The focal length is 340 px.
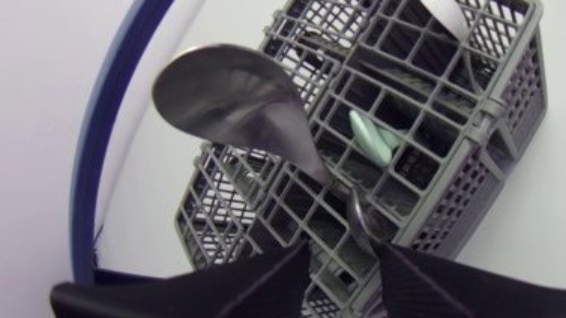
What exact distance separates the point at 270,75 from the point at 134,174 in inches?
24.42

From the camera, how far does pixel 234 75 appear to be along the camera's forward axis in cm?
10.1

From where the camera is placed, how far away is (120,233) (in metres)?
0.656

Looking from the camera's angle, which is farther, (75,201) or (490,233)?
(490,233)

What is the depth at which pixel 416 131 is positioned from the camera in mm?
126

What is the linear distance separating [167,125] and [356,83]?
48.2 cm

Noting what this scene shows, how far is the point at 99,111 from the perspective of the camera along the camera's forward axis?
3.95 inches

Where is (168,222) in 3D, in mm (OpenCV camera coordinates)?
(-178, 96, 499)

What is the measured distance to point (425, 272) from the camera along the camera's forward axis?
68 millimetres

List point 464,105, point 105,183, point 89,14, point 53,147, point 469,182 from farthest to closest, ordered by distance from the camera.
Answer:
point 105,183 → point 53,147 → point 89,14 → point 469,182 → point 464,105

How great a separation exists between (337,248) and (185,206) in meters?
0.133

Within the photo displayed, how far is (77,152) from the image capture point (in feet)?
0.346

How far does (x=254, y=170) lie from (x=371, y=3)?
0.108m

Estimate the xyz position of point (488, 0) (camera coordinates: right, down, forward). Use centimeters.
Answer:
(8.1, -6.6, 10.9)

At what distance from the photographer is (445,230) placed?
15.3 centimetres

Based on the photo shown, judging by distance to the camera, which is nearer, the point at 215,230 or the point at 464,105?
the point at 464,105

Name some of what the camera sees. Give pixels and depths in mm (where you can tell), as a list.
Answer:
- grey plastic cutlery basket [508,96]
- silver metal spoon [239,102]: 110 mm

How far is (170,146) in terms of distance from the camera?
544 mm
